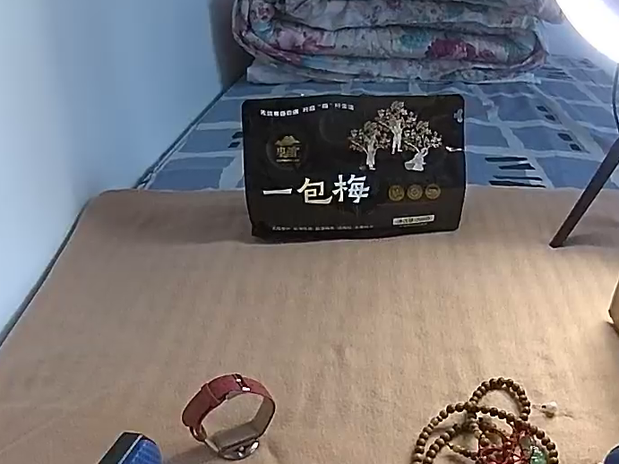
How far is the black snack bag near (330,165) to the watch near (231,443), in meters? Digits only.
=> 0.317
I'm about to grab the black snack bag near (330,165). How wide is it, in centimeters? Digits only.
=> 15.2
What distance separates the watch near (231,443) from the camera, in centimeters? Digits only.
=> 36.8
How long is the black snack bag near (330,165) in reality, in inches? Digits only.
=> 9.2
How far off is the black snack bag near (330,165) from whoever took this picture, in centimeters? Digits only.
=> 57.0
